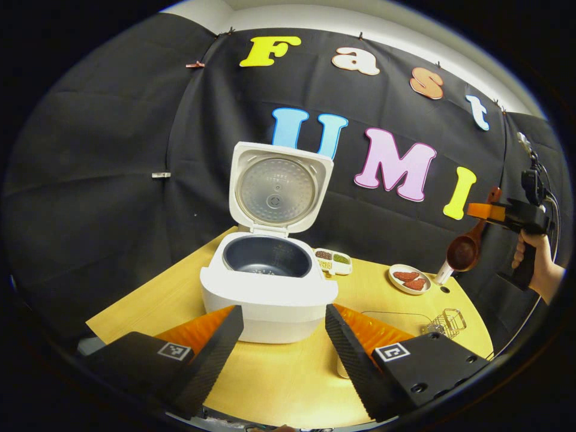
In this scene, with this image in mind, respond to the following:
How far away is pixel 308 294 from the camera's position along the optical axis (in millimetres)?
260

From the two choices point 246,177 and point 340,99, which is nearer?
point 246,177

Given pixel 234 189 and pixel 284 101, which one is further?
pixel 284 101

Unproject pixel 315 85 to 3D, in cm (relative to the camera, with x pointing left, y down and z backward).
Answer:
(-13.1, -67.2, -67.3)

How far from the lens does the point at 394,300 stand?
509mm

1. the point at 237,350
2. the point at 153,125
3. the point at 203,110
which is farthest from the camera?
the point at 203,110

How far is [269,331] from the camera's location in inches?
10.60

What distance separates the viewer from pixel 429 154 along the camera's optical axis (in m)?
0.644

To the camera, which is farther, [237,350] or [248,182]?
[248,182]

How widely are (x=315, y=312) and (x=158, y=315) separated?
352 mm

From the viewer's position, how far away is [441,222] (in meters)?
0.711

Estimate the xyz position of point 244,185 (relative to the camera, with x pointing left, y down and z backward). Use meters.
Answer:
(0.108, -0.088, -0.462)

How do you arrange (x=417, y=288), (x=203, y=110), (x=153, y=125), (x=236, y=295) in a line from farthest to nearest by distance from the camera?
(x=203, y=110)
(x=153, y=125)
(x=417, y=288)
(x=236, y=295)

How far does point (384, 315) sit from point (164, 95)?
1.322 metres

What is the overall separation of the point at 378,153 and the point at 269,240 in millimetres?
611

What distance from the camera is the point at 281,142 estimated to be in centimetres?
77.2

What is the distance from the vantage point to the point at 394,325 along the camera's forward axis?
1.278 ft

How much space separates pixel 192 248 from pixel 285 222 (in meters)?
0.705

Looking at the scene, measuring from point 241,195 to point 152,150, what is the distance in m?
0.627

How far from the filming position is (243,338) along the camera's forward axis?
0.279 m

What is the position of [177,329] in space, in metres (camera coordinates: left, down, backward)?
(0.071, 0.083, -0.088)

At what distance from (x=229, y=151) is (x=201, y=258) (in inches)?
21.32

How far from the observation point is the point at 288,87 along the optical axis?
69.4cm
